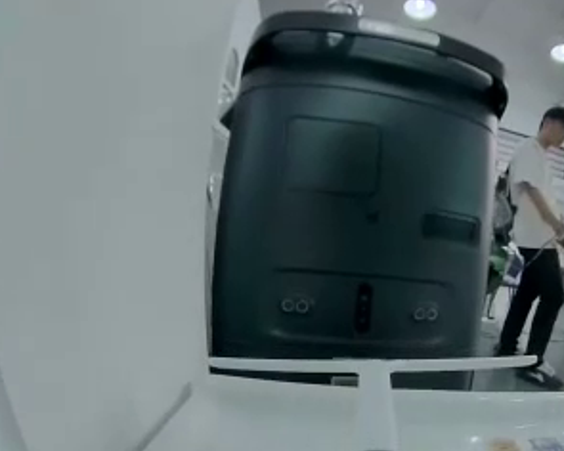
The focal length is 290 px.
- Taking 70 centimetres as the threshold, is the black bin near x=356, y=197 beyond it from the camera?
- nope
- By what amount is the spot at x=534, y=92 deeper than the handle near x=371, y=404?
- about 413.9 centimetres
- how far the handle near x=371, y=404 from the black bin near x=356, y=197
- about 38.8 centimetres
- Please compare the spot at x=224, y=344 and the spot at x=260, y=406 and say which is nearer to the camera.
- the spot at x=260, y=406
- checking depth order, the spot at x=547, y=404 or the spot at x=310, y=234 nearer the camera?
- the spot at x=547, y=404
